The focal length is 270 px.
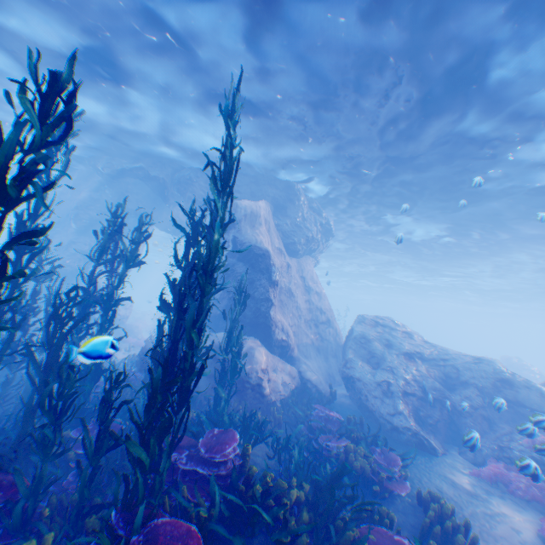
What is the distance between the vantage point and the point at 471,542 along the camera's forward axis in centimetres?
577

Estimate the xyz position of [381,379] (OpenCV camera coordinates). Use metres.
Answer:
(4.54, 4.47, 11.39)

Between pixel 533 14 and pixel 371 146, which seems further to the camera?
pixel 371 146

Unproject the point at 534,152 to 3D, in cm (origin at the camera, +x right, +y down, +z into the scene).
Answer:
(1050, -483, 1093)

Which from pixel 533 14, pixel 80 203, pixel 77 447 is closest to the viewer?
pixel 77 447

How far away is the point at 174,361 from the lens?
4887 millimetres

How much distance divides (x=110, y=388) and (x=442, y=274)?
120 ft

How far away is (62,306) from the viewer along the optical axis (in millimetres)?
5734

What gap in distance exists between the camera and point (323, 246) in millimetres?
19594

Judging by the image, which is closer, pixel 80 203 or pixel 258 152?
pixel 258 152

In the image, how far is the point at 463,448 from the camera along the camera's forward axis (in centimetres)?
984

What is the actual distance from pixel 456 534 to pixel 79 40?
1790 centimetres

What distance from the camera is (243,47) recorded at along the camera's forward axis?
8.80m

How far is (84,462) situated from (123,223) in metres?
6.13

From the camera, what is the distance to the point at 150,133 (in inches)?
576

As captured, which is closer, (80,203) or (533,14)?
(533,14)

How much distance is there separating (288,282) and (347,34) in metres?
10.3

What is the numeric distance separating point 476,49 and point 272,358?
39.8ft

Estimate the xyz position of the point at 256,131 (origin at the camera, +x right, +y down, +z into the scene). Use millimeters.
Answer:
(-743, -6651, 12859)

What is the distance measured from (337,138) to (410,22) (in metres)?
5.12

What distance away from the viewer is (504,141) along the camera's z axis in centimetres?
1070

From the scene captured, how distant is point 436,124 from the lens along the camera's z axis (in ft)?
34.4

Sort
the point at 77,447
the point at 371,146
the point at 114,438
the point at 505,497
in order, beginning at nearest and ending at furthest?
1. the point at 114,438
2. the point at 77,447
3. the point at 505,497
4. the point at 371,146
